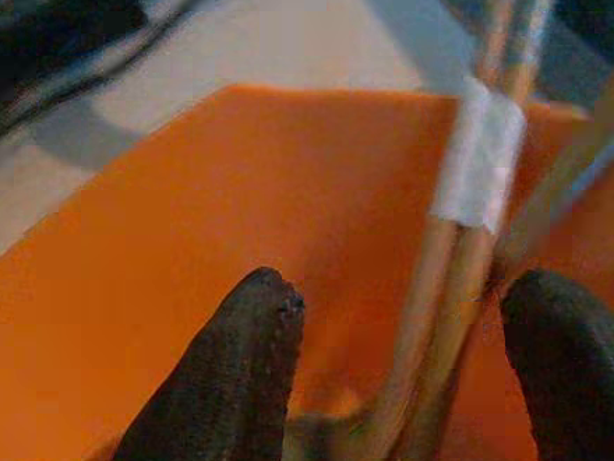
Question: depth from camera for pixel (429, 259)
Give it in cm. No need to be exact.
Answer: 11

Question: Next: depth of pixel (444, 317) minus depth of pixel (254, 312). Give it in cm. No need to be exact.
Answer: 2

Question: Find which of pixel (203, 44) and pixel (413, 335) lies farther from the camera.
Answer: pixel (203, 44)

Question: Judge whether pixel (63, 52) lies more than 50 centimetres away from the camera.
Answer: no

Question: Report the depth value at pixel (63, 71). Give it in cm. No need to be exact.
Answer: 34

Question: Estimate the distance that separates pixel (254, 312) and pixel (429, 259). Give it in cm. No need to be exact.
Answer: 4

